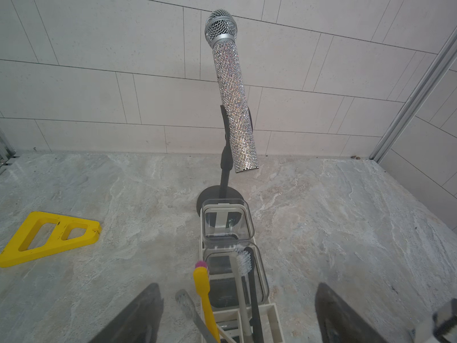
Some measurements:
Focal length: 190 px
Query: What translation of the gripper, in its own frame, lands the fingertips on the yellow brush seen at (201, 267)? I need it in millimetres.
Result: Left: 34 mm / down: 59 mm / forward: 61 mm.
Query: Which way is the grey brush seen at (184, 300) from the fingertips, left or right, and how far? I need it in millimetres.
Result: Left: 82 mm.
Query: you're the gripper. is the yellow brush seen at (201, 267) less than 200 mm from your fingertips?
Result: Yep.
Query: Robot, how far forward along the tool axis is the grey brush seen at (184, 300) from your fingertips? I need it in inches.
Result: 4.8 in.
